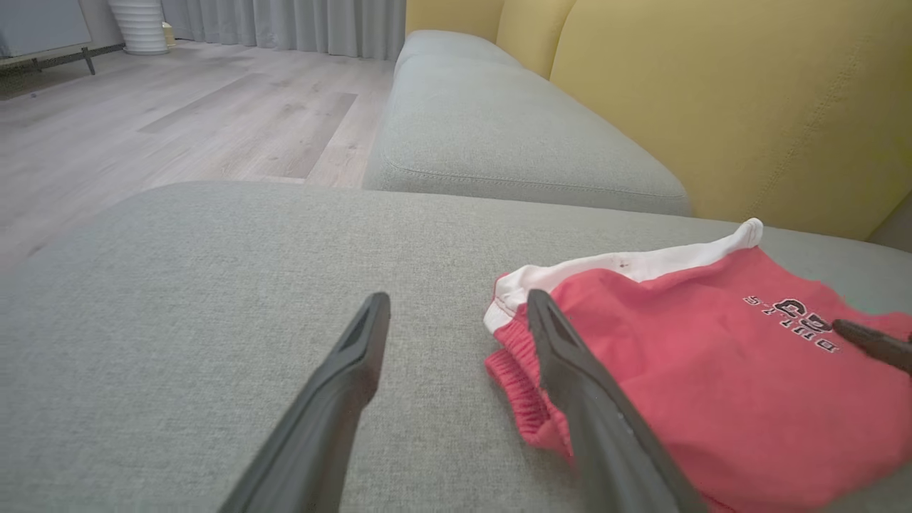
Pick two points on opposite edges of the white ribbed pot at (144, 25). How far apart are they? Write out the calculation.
True size ≈ 27.2 cm
Edges: (120, 29), (162, 23)
Size in pixels = √((162 - 120)² + (29 - 23)²) = 42 px
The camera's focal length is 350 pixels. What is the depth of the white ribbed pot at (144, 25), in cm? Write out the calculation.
Depth = focal length · true size / size in pixels = 350 · 27.2 / 42 = 226.7 cm
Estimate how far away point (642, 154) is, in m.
0.655
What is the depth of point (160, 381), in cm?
16.6
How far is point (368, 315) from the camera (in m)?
0.093
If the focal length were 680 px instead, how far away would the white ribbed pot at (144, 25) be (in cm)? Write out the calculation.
Depth = focal length · true size / size in pixels = 680 · 27.2 / 42 = 440.4 cm
